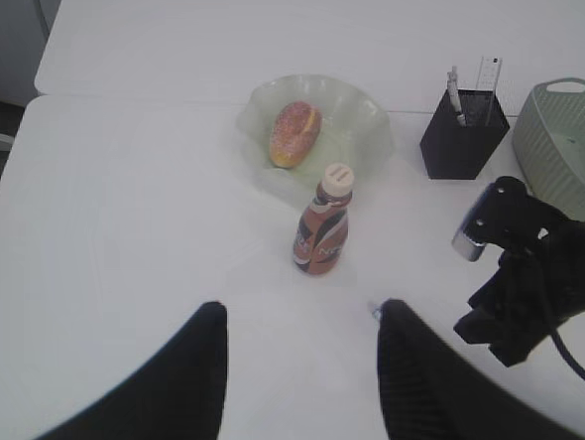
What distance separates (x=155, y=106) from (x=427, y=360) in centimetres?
70.8

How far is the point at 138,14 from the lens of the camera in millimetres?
848

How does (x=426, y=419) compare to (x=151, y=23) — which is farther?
(x=151, y=23)

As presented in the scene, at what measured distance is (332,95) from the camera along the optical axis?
0.74 m

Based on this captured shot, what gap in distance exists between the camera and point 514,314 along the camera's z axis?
411 millimetres

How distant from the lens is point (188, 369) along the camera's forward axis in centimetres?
8.7

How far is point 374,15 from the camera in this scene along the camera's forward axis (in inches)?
36.42

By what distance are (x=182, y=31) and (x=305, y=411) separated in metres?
0.65

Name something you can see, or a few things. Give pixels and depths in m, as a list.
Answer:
- bread [294, 134]: 0.657 m
- green plate [359, 124]: 0.726 m

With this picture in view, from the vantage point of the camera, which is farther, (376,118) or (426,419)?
(376,118)

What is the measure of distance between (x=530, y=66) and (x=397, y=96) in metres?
0.28

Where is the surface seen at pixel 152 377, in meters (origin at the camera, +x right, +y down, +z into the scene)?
(-0.024, 0.027, 0.084)

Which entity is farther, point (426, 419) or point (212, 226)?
point (212, 226)

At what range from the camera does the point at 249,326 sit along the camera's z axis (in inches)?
21.89

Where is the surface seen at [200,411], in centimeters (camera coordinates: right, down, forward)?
(-1.7, 3.6, 9.4)

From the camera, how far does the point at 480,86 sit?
32.66 inches

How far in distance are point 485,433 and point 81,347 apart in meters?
0.53

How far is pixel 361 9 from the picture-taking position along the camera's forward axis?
0.93m
